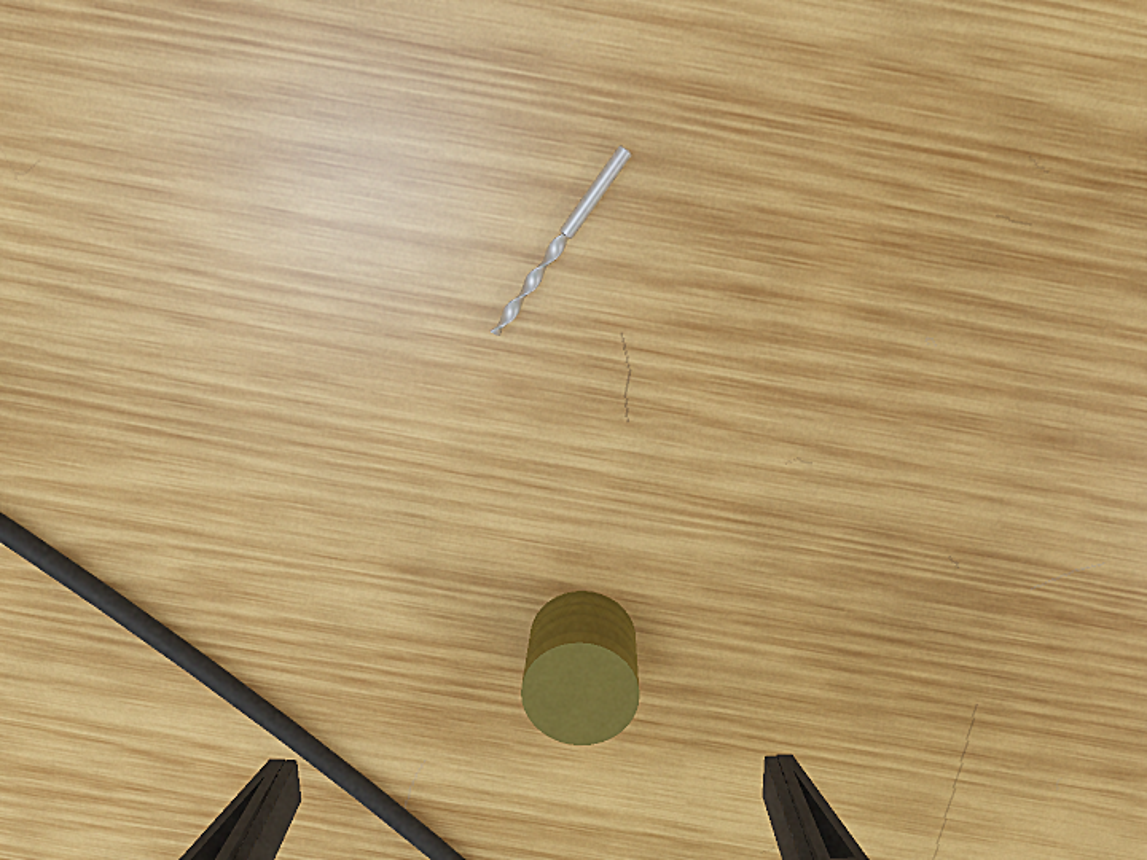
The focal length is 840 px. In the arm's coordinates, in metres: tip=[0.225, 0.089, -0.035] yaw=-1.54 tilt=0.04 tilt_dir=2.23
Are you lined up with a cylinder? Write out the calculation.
Cylinder: at (580, 669)
Where the gripper would land: (544, 669)
Error right in the image ≈ 0.008 m
Error up in the image ≈ 0.000 m
Image right, in the arm's axes = (cos(yaw), sin(yaw)) = (cos(-1.54), sin(-1.54)) = (0.031, -1.000)
Image up, in the arm's axes = (-sin(yaw), cos(yaw)) = (1.000, 0.031)
Move = error right * image right + error up * image up = 0.008 * (0.031, -1.000) + 0.000 * (1.000, 0.031) = (0.000, -0.008) m
Target = tip + move = (0.225, 0.089) + (0.000, -0.008) = (0.225, 0.081) m
Length of the move = sqrt(0.000^2 + (-0.008)^2) = 0.008 m
Lined up (within 0.02 m)? 0.008 < 0.02, so yes
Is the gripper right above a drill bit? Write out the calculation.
Drill bit: at (567, 233)
Where the gripper would land: (544, 669)
Error right in the image ≈ 0.006 m
Error up in the image ≈ 0.099 m
Image right, in the arm's axes = (cos(yaw), sin(yaw)) = (cos(-1.54), sin(-1.54)) = (0.031, -1.000)
Image up, in the arm's axes = (-sin(yaw), cos(yaw)) = (1.000, 0.031)
Move = error right * image right + error up * image up = 0.006 * (0.031, -1.000) + 0.099 * (1.000, 0.031) = (0.099, -0.003) m
Target = tip + move = (0.225, 0.089) + (0.099, -0.003) = (0.324, 0.086) m
Length of the move = sqrt(0.099^2 + (-0.003)^2) = 0.099 m
Lined up (within 0.02 m)? 0.099 >= 0.02, so no
